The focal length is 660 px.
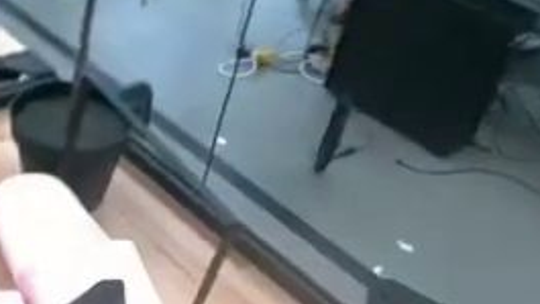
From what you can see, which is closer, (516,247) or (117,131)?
(117,131)

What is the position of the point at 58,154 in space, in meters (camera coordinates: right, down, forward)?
(-0.192, 0.002, 0.582)

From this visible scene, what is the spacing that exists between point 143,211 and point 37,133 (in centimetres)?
14.7

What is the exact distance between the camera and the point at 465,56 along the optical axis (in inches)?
99.29

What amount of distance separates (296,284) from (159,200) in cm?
17.5

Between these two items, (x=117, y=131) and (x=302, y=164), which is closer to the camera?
(x=117, y=131)

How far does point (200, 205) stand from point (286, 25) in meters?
2.720

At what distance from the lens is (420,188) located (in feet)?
8.132

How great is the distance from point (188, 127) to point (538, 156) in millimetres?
1511

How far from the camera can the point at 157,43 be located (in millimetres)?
2884

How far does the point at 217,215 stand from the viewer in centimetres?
69.2

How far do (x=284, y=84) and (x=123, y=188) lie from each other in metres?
2.171

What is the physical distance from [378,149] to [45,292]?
2.257 m

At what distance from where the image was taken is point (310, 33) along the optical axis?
3.331m

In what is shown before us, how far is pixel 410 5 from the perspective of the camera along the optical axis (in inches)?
99.77

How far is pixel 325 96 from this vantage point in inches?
111.96

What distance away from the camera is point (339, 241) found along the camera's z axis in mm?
2112

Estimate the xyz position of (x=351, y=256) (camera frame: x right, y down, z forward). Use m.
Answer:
(0.246, 0.323, 2.075)

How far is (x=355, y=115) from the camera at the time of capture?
280.2cm

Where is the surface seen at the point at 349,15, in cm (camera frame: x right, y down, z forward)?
(29.8, -52.7, 265.1)
